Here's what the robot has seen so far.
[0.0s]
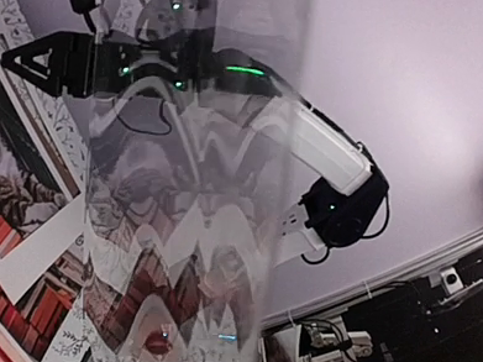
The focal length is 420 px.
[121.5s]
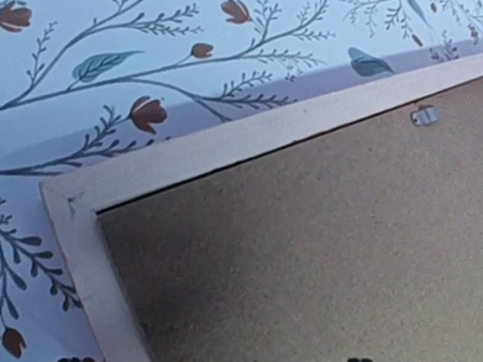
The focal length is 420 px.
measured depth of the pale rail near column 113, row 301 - 12.3cm.
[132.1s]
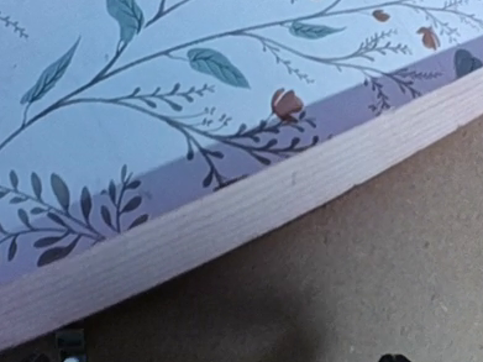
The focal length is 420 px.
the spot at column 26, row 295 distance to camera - 9.3cm.
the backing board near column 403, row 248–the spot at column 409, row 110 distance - 4.5cm.
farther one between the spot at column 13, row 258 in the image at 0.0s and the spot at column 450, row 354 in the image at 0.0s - The spot at column 450, row 354 in the image at 0.0s.
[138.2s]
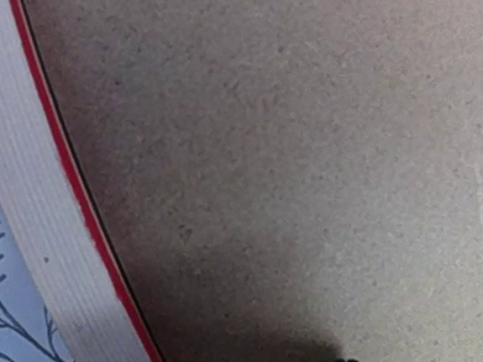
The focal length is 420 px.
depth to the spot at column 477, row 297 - 10.8cm.
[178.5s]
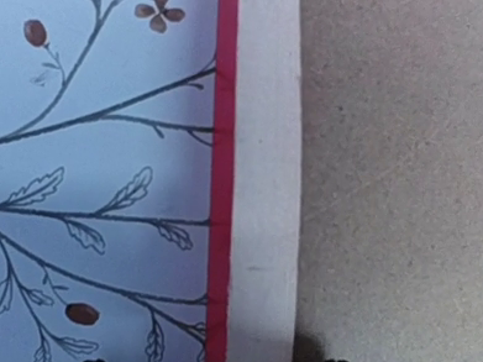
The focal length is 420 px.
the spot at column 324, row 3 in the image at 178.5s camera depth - 11.7cm.
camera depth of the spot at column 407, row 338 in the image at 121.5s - 16.6cm.
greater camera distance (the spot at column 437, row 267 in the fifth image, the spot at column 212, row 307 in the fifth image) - The spot at column 437, row 267 in the fifth image.
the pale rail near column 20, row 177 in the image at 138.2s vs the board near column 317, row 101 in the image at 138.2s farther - The board.
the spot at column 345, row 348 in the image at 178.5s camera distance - 11.5cm.
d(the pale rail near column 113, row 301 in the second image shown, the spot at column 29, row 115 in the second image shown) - 7.9cm.
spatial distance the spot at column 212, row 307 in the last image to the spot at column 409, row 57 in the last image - 9.7cm.
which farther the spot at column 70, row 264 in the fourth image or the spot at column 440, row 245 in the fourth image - The spot at column 440, row 245 in the fourth image.
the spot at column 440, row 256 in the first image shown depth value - 86.2cm.
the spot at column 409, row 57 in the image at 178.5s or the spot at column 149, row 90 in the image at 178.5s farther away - The spot at column 409, row 57 in the image at 178.5s.
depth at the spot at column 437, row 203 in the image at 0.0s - 84.0cm.
